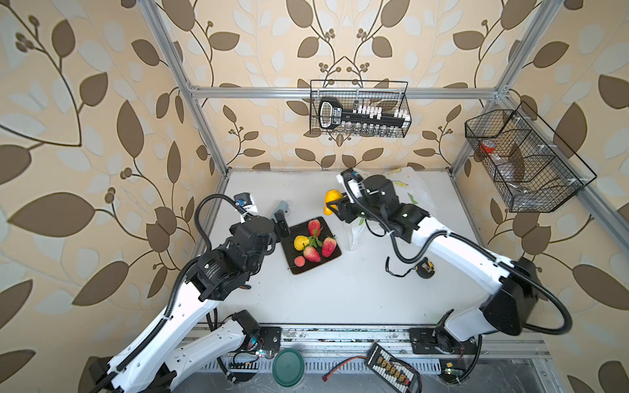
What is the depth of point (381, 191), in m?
0.555
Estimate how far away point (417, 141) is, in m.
1.129
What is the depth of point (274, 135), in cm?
109.9
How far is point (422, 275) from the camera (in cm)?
87.9
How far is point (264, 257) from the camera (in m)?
0.519
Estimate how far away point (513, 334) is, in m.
0.446
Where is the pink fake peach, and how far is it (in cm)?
(300, 261), 88.6 cm
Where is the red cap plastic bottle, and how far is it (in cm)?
(504, 168), 71.6 cm
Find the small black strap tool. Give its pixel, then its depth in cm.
(425, 269), 86.9 cm
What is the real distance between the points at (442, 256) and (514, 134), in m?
0.618
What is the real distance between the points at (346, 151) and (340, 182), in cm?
53.9
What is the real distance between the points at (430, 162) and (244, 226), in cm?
105.2
